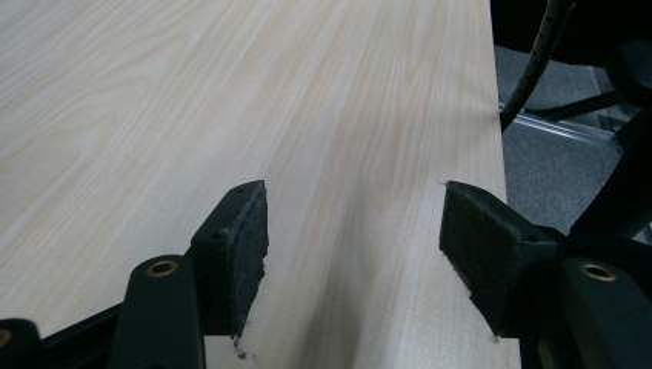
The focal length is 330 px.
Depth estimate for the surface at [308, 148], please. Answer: In this image, the depth of the surface at [308, 148] is roughly 19.6 cm.
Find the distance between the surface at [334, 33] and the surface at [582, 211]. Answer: The distance of the surface at [334, 33] from the surface at [582, 211] is about 122.0 cm.
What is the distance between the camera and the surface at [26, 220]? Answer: The distance from the camera to the surface at [26, 220] is 15.1 cm.
